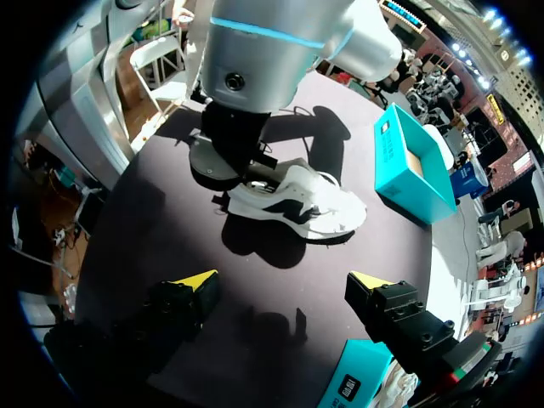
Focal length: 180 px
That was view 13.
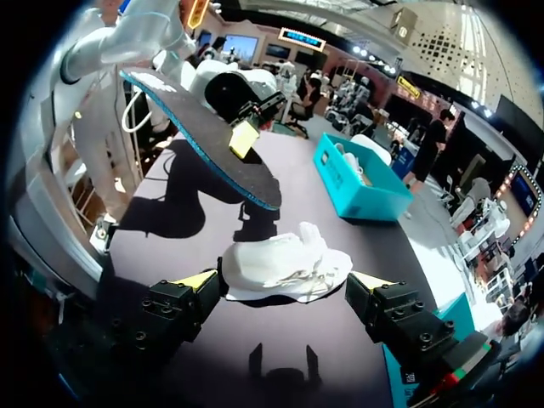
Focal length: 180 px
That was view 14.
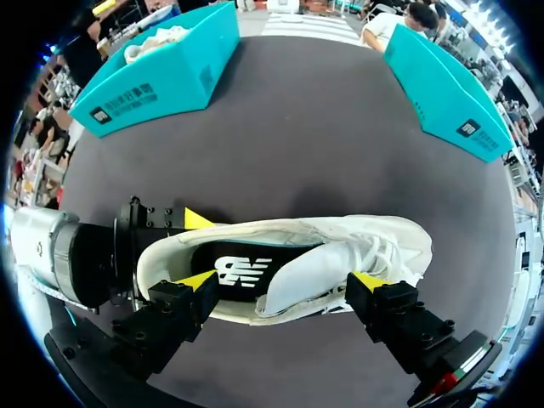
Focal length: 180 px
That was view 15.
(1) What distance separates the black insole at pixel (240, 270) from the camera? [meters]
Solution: 0.162 m
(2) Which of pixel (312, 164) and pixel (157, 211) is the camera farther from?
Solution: pixel (312, 164)
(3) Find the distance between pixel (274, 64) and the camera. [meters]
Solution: 0.281 m
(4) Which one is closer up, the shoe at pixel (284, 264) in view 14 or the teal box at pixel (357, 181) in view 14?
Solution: the shoe
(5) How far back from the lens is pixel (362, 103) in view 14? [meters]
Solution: 3.349 m
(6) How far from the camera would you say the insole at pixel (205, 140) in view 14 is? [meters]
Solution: 0.137 m
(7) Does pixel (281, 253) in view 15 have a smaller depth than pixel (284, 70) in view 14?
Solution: yes
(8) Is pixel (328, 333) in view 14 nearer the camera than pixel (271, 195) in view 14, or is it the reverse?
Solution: pixel (271, 195) in view 14
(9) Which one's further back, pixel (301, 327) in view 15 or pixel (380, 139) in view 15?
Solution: pixel (380, 139) in view 15
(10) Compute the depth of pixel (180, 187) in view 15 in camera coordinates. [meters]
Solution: 0.218 m
